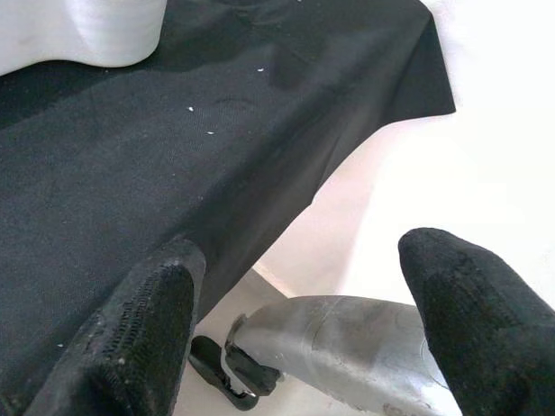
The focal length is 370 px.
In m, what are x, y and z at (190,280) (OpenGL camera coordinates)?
(-0.021, -0.017, -0.088)

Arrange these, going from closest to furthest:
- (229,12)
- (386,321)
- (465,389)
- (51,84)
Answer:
1. (465,389)
2. (51,84)
3. (229,12)
4. (386,321)

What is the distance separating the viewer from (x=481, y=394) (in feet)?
0.217

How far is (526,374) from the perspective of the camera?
0.192 ft

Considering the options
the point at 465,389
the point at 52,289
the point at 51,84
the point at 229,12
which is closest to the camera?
the point at 465,389

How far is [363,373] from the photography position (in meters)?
0.320

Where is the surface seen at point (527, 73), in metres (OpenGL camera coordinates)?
(0.237, 0.128, -0.347)

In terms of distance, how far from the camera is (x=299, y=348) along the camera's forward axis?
390 millimetres

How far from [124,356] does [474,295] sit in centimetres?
6.5

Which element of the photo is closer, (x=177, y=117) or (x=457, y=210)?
(x=177, y=117)

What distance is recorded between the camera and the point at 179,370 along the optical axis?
0.264 ft

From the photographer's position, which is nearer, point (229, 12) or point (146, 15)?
point (146, 15)

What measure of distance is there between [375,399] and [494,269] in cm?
28.6

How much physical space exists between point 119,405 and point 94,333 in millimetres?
13

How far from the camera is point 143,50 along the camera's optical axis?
0.594 ft

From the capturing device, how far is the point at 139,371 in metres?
0.062

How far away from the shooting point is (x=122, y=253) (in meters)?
0.133

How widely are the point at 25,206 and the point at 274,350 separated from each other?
0.361m

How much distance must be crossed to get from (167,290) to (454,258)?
0.063 meters

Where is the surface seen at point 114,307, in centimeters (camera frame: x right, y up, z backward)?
(-3.1, -1.9, -7.0)

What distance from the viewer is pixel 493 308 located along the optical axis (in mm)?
67

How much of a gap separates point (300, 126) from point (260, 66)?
0.044 metres

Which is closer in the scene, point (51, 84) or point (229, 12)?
point (51, 84)
